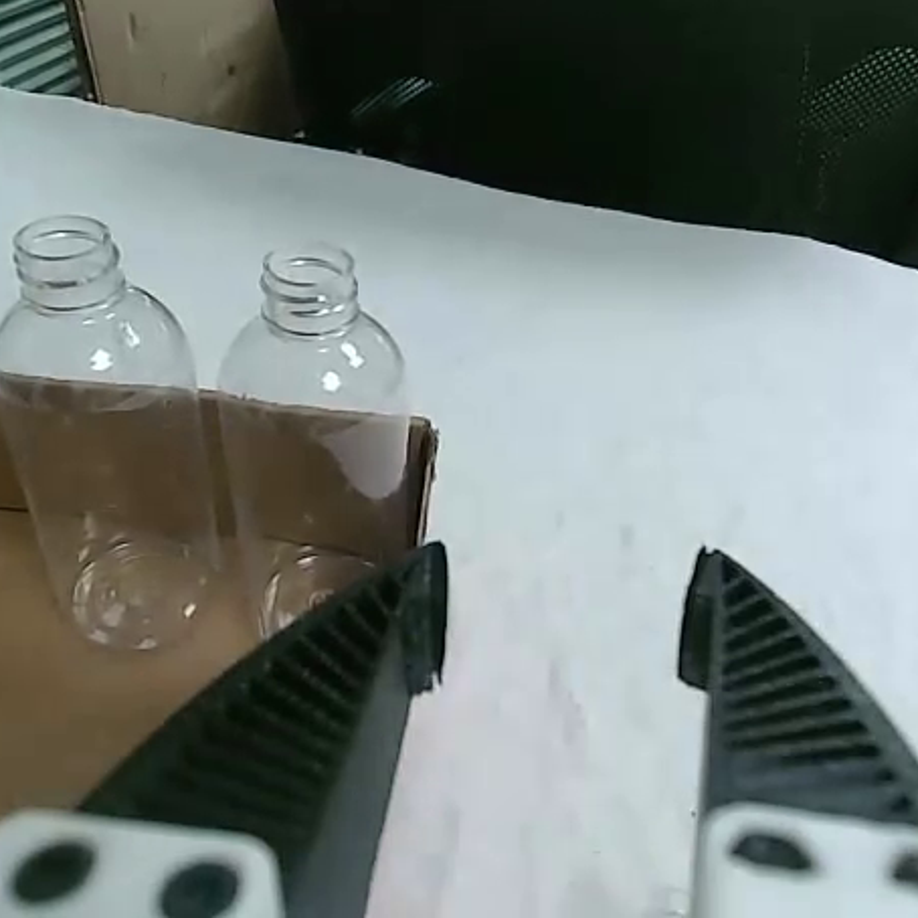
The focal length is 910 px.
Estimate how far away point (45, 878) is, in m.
0.07
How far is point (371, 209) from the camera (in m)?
0.43
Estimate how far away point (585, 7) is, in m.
0.50
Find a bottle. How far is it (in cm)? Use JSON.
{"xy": [89, 360], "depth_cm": 18.6}
